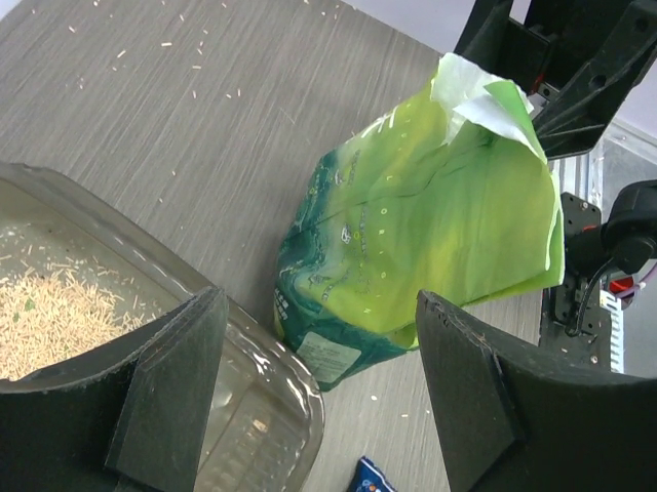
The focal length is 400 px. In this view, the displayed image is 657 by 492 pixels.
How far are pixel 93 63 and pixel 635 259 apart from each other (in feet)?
2.085

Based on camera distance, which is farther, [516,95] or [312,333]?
[312,333]

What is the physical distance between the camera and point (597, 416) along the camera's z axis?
5.1 cm

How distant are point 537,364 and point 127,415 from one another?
0.257ft

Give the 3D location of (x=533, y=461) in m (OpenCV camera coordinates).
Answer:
(0.035, 0.037, 0.068)

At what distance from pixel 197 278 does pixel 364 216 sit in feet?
0.505

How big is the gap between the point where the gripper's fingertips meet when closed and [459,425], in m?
0.066

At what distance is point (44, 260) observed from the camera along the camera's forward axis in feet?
1.167

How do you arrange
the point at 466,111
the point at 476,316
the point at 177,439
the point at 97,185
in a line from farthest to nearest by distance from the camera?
1. the point at 476,316
2. the point at 97,185
3. the point at 466,111
4. the point at 177,439

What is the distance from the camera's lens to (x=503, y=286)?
16.6 centimetres

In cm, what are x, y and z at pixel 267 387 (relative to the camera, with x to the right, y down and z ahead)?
(-4.8, 10.9, 31.2)

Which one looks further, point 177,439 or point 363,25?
point 363,25

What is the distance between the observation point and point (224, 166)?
1.465ft

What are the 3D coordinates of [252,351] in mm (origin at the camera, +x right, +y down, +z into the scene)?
(-61, 82, 320)

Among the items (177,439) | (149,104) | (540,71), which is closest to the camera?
(177,439)

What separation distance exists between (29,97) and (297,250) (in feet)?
1.096

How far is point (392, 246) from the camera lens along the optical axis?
22.9cm

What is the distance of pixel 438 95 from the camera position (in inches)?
9.78

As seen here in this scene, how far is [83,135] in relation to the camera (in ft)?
1.352

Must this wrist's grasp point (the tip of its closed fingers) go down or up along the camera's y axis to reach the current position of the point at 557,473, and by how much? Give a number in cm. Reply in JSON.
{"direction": "down", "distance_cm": 1.8}

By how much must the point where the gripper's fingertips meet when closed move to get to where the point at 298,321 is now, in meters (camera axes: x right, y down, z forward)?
(-0.020, 0.037, 0.158)

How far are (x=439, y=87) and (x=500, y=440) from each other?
226 millimetres

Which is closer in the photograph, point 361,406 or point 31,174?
point 31,174

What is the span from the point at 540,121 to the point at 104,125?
41.2cm

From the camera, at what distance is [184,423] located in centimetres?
10.3

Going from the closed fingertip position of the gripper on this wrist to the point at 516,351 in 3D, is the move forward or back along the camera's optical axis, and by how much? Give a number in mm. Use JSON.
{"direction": "back", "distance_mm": 63}

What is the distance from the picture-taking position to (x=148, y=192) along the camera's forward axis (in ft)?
1.352
